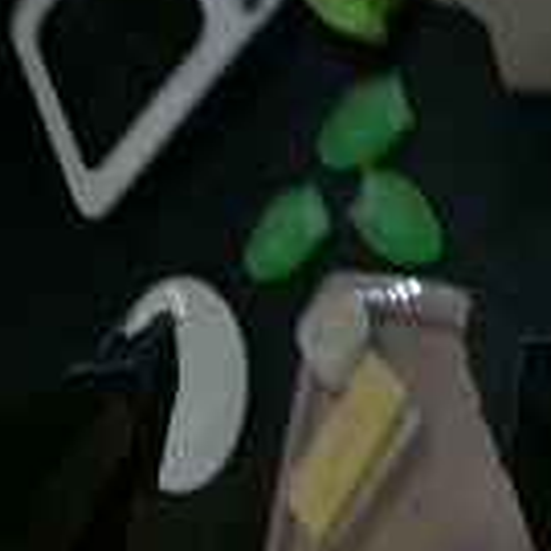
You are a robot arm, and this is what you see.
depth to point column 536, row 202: 13 inches
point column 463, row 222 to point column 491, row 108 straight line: 2 inches
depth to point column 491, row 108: 14 inches
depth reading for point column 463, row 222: 14 inches
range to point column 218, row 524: 16 inches
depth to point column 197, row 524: 16 inches
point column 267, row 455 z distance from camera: 15 inches
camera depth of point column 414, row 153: 15 inches
